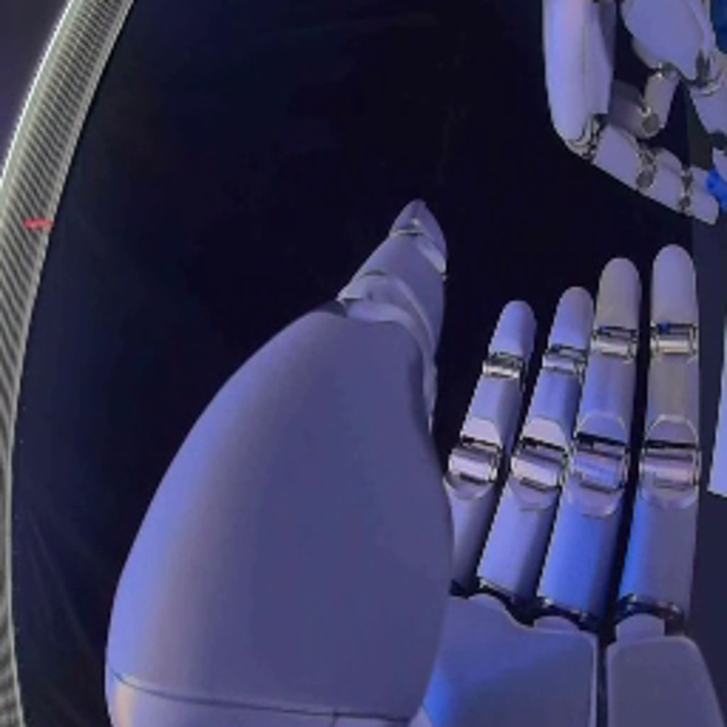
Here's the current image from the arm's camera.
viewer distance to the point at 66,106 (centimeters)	102.3
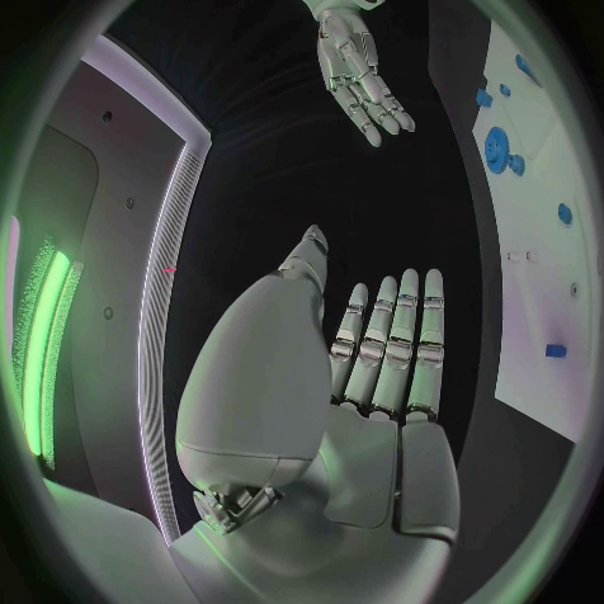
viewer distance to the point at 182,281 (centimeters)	110.4
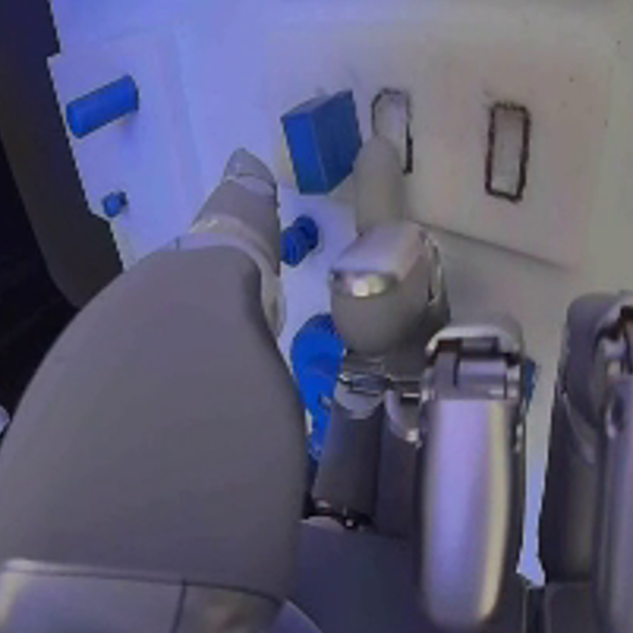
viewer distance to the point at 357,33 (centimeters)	12.3
